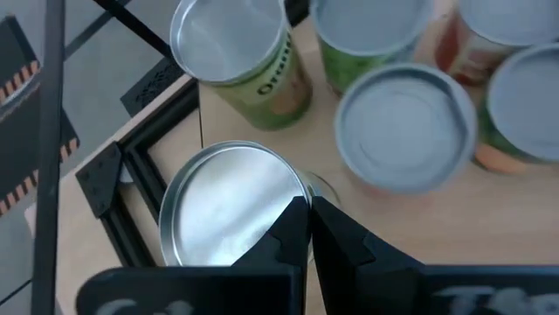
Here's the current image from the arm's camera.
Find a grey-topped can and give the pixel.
(402, 127)
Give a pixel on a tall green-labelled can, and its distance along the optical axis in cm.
(240, 52), 15.6 cm
